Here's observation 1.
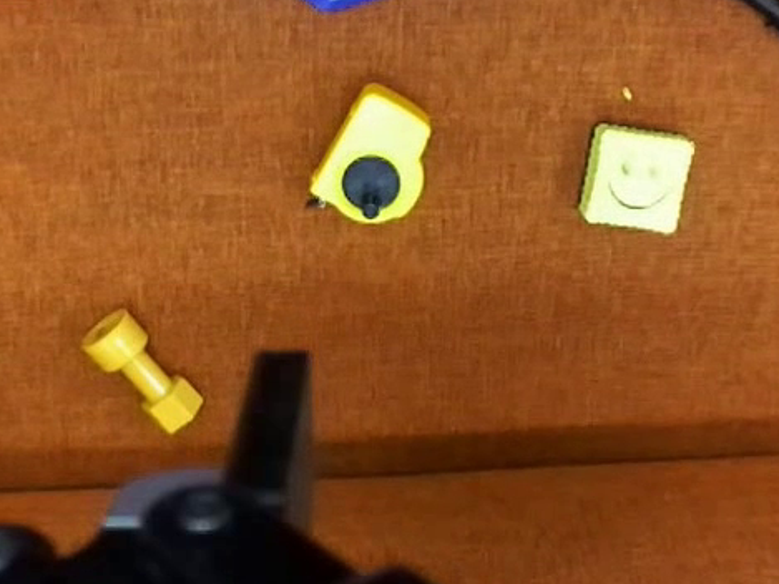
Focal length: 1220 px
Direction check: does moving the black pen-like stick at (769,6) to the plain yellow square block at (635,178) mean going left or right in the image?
left
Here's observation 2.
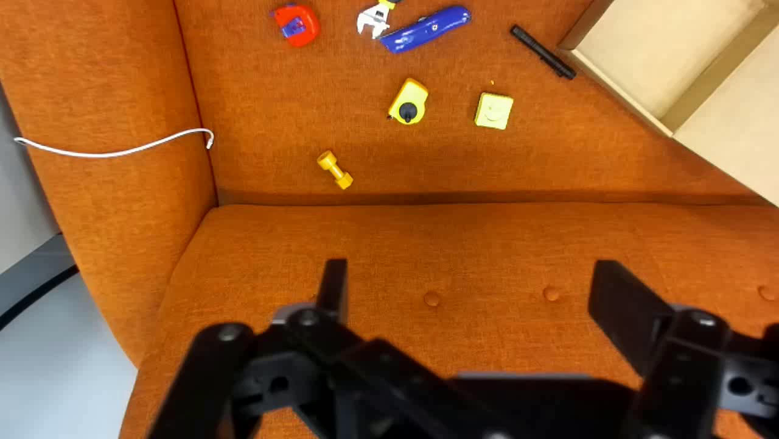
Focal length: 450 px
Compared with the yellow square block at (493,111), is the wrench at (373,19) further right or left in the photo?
left
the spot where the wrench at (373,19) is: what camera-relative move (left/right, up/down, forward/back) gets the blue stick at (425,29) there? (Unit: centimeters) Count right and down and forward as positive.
(-7.9, -1.8, +0.5)
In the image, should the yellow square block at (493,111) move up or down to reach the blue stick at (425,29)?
up
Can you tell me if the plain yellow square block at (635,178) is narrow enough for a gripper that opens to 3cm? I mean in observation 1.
no
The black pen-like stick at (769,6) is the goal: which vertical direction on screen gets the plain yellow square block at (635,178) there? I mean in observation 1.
up
